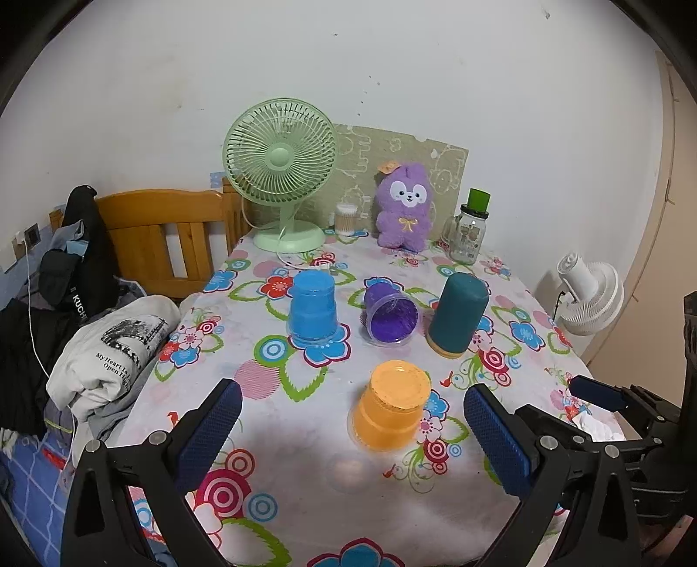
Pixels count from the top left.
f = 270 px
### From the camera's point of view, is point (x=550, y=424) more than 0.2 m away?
nope

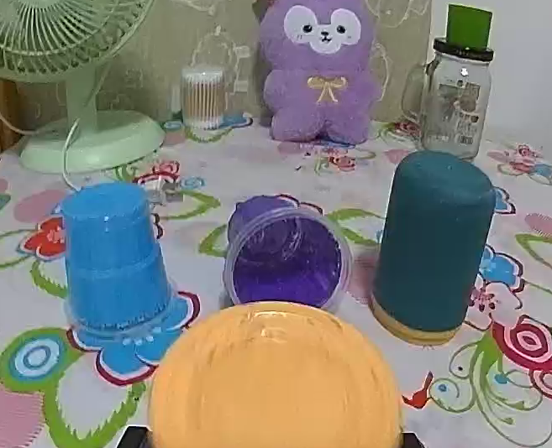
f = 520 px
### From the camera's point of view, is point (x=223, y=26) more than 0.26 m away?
yep

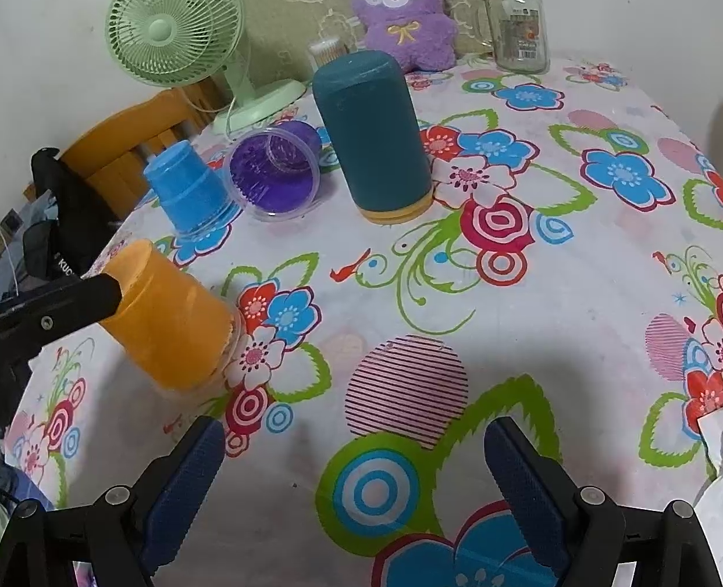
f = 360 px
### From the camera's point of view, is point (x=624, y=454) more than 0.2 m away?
nope

